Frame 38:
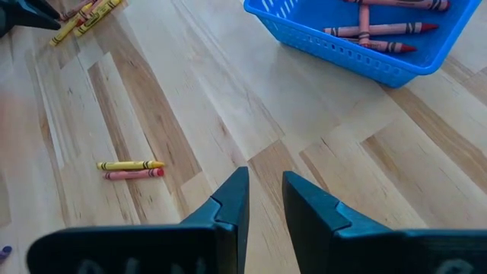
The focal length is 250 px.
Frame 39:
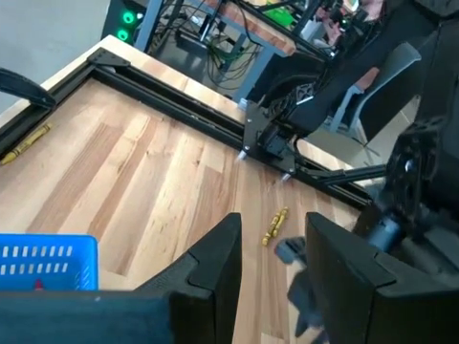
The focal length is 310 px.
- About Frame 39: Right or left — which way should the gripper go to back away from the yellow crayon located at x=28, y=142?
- Right.
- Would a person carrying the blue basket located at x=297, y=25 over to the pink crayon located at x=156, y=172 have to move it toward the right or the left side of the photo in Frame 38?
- Left.
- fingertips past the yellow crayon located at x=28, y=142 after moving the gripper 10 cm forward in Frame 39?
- No.
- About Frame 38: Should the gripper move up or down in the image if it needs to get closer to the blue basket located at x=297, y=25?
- Up.
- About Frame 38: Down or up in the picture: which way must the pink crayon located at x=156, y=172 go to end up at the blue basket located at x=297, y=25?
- Up.
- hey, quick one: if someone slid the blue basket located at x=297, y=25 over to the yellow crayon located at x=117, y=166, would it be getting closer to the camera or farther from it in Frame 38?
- Farther.
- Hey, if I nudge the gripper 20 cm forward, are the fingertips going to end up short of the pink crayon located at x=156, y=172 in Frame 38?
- No.
